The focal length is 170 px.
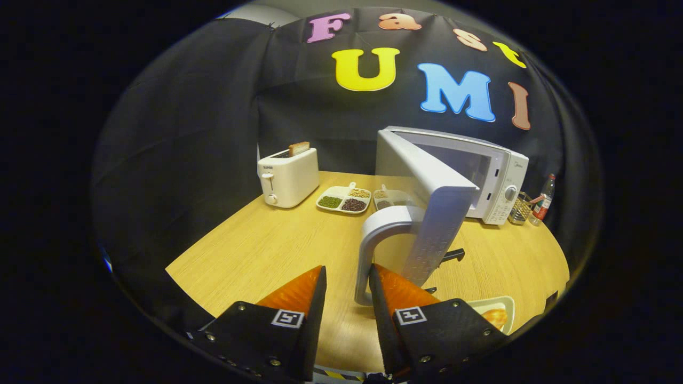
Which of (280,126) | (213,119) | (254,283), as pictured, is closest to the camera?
(254,283)

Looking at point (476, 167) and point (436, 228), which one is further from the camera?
point (476, 167)

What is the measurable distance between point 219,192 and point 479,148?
0.96 m

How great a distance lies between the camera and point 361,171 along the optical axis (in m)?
0.80

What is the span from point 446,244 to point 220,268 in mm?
392

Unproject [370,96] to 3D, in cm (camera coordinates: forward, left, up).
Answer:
(62.6, -10.4, 50.4)

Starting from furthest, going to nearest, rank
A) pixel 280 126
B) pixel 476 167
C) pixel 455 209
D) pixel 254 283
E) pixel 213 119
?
pixel 280 126 > pixel 213 119 > pixel 476 167 > pixel 254 283 > pixel 455 209

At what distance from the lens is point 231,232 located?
380 millimetres

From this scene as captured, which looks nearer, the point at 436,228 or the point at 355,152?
the point at 436,228

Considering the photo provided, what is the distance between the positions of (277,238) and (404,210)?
0.33m

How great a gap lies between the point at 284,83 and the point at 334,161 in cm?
54.9

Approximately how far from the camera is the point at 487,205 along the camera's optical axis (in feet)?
1.22

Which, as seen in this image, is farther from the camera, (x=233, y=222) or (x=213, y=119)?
(x=213, y=119)

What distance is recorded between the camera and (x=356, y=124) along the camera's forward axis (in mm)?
702

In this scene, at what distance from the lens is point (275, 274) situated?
10.84 inches

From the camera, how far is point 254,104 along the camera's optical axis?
2.204ft

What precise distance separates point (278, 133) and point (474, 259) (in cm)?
95.4

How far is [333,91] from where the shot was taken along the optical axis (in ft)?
2.10

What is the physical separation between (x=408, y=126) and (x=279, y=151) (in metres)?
0.64

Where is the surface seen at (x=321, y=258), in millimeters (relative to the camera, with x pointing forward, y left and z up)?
(318, 48, -133)

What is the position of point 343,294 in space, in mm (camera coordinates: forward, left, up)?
(243, 5, -176)

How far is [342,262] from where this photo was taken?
1.015ft

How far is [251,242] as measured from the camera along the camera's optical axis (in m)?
0.35
